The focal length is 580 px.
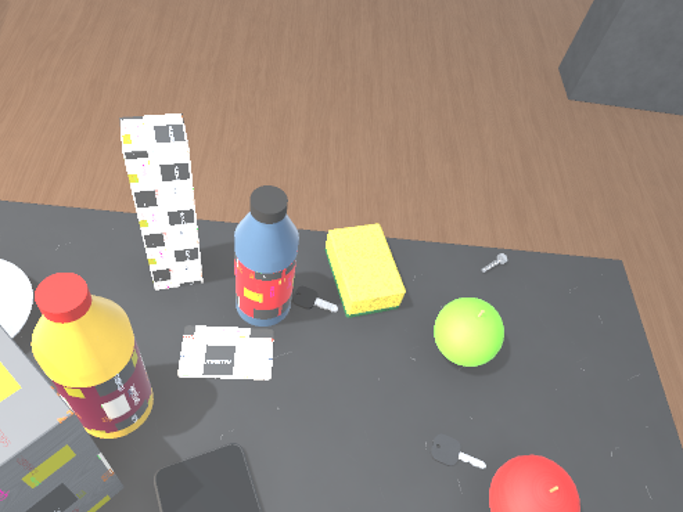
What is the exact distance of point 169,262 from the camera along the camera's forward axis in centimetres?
55.8

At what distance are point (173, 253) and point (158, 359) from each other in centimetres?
10.0

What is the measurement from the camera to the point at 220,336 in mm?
570

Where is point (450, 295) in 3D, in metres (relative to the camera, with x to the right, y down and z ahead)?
(0.121, 0.044, 0.637)

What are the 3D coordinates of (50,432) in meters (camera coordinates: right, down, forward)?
(-0.165, 0.101, 0.335)

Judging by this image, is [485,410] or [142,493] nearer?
[142,493]

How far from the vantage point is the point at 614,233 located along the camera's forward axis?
1702 millimetres

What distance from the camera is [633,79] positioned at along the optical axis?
196.9 centimetres

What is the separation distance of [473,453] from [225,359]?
251mm

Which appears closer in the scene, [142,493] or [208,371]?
[142,493]

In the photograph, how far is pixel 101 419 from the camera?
46.5 cm

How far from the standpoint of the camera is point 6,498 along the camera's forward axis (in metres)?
0.347

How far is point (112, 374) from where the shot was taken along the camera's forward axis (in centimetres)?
41.7

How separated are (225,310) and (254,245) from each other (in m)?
0.129

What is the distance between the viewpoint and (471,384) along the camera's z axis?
1.896ft

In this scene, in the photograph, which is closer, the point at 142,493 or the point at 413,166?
the point at 142,493

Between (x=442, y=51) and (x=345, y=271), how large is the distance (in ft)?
5.682
